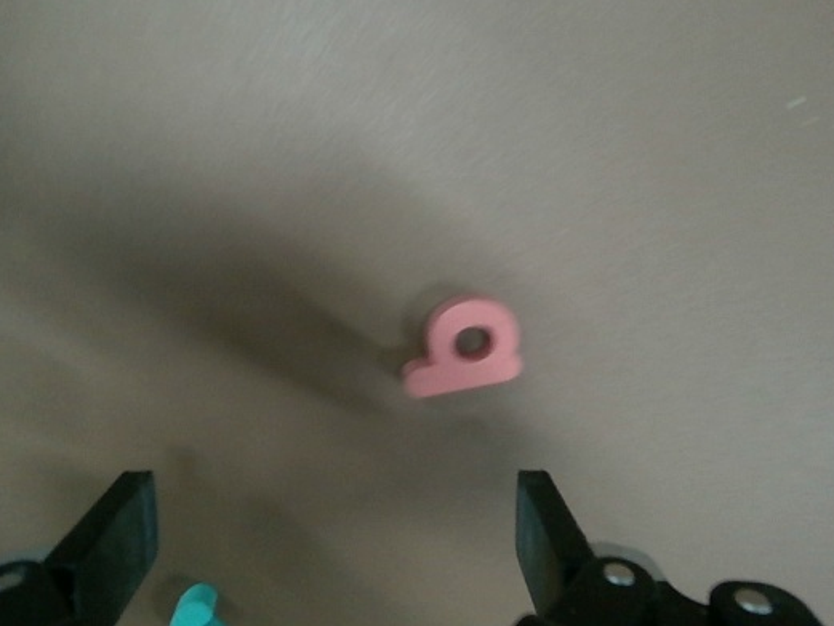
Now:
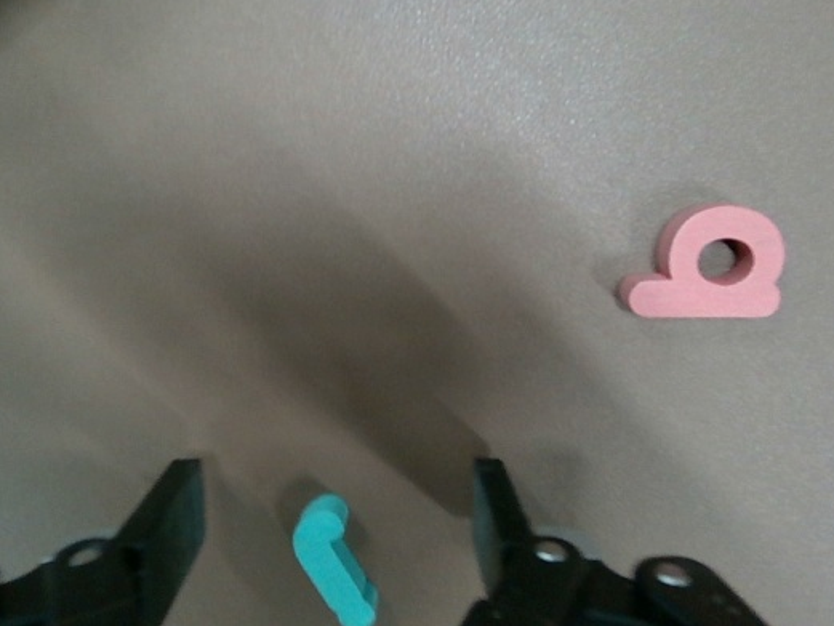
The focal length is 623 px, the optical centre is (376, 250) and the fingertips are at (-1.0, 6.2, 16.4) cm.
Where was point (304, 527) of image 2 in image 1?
[178, 618]
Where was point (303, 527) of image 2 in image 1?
[177, 618]
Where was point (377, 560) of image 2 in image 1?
out of view
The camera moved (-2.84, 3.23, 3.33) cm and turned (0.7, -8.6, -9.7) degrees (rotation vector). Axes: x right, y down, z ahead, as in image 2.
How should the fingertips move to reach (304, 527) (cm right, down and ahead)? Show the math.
Same point in image 1: (178, 618)
Lens distortion: small
Without the rotation = (178, 618) rotated by (-0.7, 8.6, 9.7) degrees = (219, 583)
Disparity in x = 219 - 304 = -85 px
Pixels from centre = 219 - 376 = -157 px
Depth = (focal length × move right - pixels from centre × move ahead) / disparity = (623 × (-2.84) - (-157) × 3.33) / (-85) = (-1769.32 - (-522.81)) / (-85) = -1246.51 / (-85) = 14.7 cm
Right of the camera = (x - centre x) × depth / focal length = (304 - 376) × 14.7 / 623 = -1.7 cm
Down from the camera = (y - centre y) × depth / focal length = (527 - 250) × 14.7 / 623 = 6.5 cm
Offset = (right, down, depth) - fingertips = (-1.7, 6.5, 14.7) - (-1.0, 6.2, 16.4) = (-0.7, 0.3, -1.7) cm
Between the fingers? yes
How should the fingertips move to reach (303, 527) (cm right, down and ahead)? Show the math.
Same point in image 1: (177, 618)
Lens distortion: small
Without the rotation = (177, 618) rotated by (-0.7, 8.6, 9.7) degrees = (218, 583)
Disparity in x = 218 - 303 = -85 px
Pixels from centre = 218 - 376 = -158 px
Depth = (focal length × move right - pixels from centre × move ahead) / disparity = (623 × (-2.84) - (-158) × 3.33) / (-85) = (-1769.32 - (-526.14)) / (-85) = -1243.18 / (-85) = 14.6 cm
Right of the camera = (x - centre x) × depth / focal length = (303 - 376) × 14.6 / 623 = -1.7 cm
Down from the camera = (y - centre y) × depth / focal length = (527 - 250) × 14.6 / 623 = 6.5 cm
Offset = (right, down, depth) - fingertips = (-1.7, 6.5, 14.6) - (-1.0, 6.2, 16.4) = (-0.7, 0.3, -1.8) cm
Between the fingers? yes
